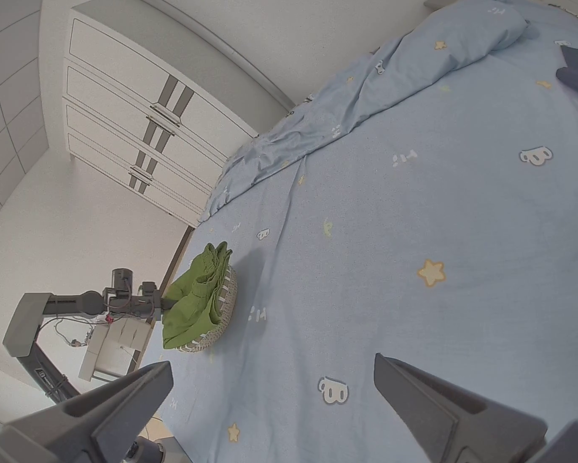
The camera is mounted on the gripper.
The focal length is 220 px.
Prompt: Between the point at (401,193) and the point at (174,366), which is further from where the shot was taken? Answer in a sentence.
Response: It's the point at (174,366).

Prompt: Let me know the depth of the point at (194,450). I need it in centimetres. Tell me briefly.
Response: Roughly 31 centimeters from the viewpoint.

Prompt: In terms of depth, which comes first from the camera: the point at (193,74) or the point at (131,207)? Answer in a sentence.
Response: I'd say the point at (193,74).

Prompt: Do you think the point at (242,388) or the point at (265,100) is closer to the camera? Tell me briefly.
Response: Should be the point at (242,388).

Prompt: In three-dimensional space, how far apart are the point at (265,100) and the point at (194,450)? I need it in centimetres. Tell me briefly.
Response: roughly 183 centimeters

Prompt: Based on this photo, what's the distance between the point at (174,366) and the point at (242,388)? I need it in centimetres. Tell me briefly.
Response: Estimated: 40 centimeters.

Prompt: distance between the point at (401,193) and the point at (193,74)? I need it in centimetres. Tell me briefly.
Response: Just about 134 centimeters.

